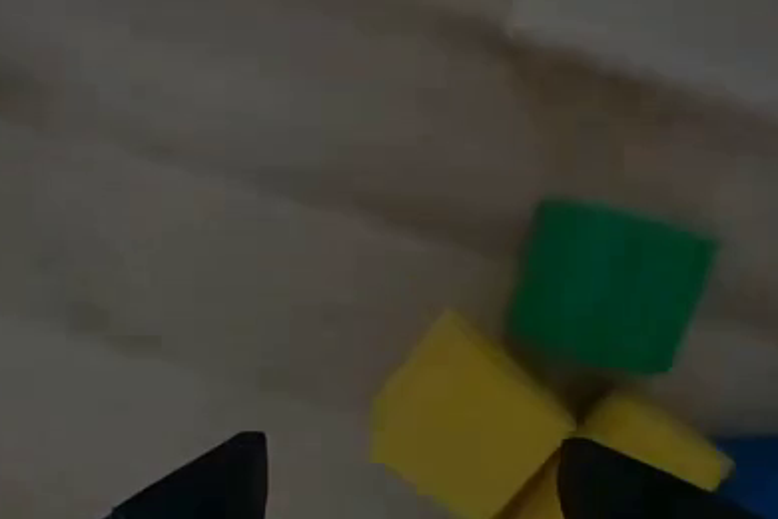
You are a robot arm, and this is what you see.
Which way across the photo must the green block at 617,266 be dragged so that it reaches the yellow block at 469,424? Answer right or left. left
Tell me whether the green block at 617,266 needs to go down or up in the image to reach the yellow block at 469,424. down
At a 7.8 centimetres opening, is the green block at 617,266 narrow enough for the gripper fingers? yes
